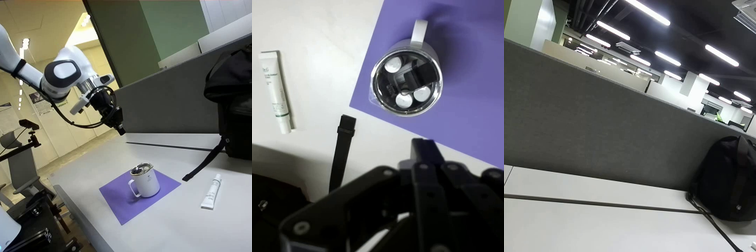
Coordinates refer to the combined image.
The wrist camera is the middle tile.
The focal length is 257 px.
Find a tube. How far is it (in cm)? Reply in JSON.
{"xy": [275, 87], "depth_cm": 43.2}
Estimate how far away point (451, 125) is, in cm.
42.1
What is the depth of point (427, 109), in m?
0.314
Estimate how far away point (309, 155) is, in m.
0.499
